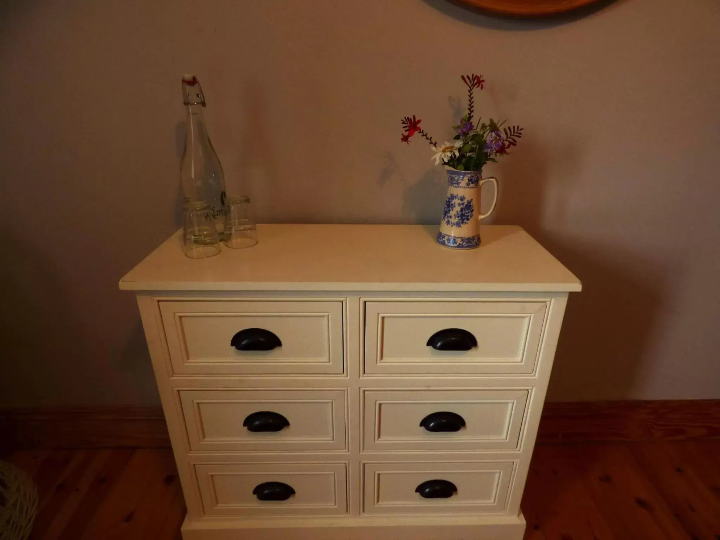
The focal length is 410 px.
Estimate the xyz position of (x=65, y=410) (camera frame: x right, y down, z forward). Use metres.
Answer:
(-1.02, 0.49, 1.44)

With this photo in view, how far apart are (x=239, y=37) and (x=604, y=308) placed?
1338 millimetres

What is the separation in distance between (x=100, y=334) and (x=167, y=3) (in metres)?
0.99

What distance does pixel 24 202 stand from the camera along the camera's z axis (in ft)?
3.85

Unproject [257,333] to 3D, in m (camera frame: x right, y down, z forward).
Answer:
(-0.22, 0.14, 0.89)

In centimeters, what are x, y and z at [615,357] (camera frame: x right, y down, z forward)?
(88, 30, 143)

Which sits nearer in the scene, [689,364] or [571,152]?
[571,152]

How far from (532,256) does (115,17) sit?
1.16 metres

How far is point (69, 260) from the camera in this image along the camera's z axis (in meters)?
1.25

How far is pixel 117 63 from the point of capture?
1046mm

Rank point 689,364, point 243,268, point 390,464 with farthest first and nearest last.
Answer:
point 689,364
point 390,464
point 243,268

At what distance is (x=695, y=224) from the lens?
1.24 meters

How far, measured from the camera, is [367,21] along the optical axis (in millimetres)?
1020

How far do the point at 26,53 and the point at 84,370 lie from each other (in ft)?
3.13

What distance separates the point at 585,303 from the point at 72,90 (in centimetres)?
160

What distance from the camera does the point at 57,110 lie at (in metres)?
1.08

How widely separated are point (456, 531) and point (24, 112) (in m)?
1.63

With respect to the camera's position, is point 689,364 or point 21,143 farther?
point 689,364

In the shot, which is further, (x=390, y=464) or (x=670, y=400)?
(x=670, y=400)

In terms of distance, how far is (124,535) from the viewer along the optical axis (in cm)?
123

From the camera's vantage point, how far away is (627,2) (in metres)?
1.02

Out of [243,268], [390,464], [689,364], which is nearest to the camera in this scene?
[243,268]

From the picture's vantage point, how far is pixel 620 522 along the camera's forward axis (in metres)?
1.27
